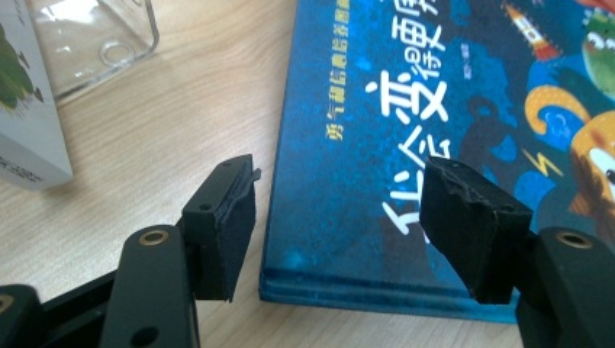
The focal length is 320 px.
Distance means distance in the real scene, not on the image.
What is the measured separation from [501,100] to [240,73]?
0.442ft

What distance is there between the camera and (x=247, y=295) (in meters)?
0.13

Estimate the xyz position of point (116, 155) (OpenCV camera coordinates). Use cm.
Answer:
(-8.3, -0.8, 13.7)

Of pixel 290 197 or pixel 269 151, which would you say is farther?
pixel 269 151

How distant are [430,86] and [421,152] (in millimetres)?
37

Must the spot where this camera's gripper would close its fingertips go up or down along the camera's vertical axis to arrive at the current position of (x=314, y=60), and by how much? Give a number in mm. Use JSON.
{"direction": "up", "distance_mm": 53}

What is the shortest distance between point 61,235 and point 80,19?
4.20 inches

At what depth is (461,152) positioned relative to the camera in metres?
0.14

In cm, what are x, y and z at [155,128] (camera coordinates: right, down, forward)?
(-7.0, -2.1, 14.5)

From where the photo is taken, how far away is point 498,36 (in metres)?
0.18

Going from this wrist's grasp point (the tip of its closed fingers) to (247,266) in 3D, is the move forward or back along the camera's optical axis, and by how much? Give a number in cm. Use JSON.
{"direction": "forward", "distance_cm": 2.1}

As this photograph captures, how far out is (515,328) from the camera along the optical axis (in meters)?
0.15

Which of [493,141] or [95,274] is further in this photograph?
[493,141]

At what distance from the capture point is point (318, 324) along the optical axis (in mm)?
131

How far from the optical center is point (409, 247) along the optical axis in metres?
0.12

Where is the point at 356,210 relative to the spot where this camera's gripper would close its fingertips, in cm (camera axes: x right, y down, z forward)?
(0.9, 1.2, 1.0)

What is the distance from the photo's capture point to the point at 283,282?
110 mm

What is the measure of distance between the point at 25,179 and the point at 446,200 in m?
0.14

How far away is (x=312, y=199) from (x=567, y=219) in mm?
119

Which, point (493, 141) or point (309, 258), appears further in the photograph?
point (493, 141)

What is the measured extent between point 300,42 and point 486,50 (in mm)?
104

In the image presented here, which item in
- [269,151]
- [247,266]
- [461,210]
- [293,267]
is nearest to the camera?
[461,210]

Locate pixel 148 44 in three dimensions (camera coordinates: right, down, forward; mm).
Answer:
(-80, -65, 158)

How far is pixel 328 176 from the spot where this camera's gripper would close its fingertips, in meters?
0.01

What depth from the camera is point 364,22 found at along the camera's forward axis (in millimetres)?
157

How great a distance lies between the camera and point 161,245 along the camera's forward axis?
0.06 metres

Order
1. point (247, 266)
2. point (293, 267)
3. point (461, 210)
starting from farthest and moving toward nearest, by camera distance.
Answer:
point (247, 266), point (293, 267), point (461, 210)
